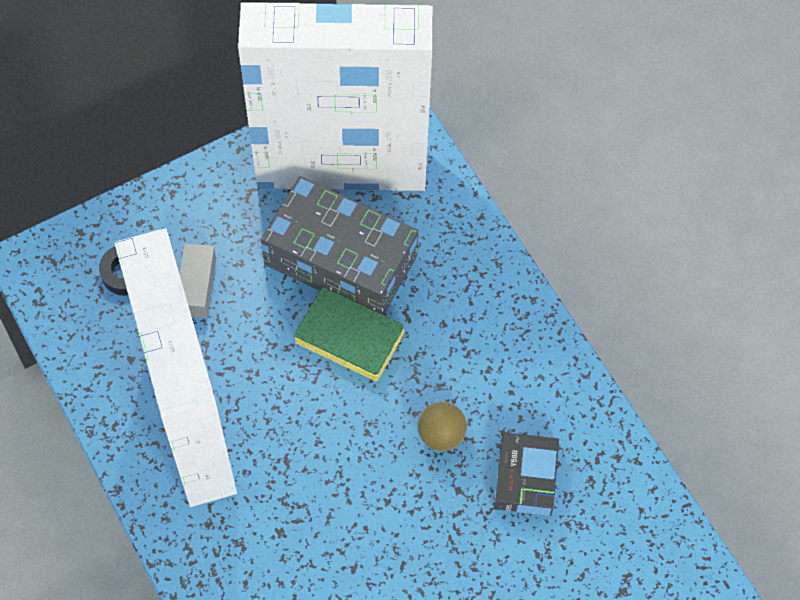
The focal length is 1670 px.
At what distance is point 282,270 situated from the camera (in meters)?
2.018

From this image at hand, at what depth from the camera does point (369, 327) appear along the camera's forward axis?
197.1 centimetres

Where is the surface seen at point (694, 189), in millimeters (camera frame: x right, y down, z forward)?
(514, -193, 2921)

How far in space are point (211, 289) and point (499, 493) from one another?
43.1 cm

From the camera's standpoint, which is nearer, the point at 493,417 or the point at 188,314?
the point at 188,314

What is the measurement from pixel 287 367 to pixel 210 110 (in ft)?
1.870

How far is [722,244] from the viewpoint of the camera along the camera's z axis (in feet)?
9.433

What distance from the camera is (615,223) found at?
2.890 m

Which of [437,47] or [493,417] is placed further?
[437,47]

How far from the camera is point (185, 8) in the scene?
2167 mm

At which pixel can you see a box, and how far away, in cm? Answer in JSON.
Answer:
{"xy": [176, 366], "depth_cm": 166.8}

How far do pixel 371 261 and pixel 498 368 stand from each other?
197 mm

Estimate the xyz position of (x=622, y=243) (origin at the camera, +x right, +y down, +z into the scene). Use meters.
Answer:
(0.382, -0.097, 2.874)

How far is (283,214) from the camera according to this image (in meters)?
1.983

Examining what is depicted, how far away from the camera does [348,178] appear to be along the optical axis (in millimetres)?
2052

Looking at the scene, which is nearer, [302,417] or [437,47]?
[302,417]

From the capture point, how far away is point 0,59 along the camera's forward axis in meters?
2.056

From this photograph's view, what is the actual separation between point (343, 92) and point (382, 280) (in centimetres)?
22.6
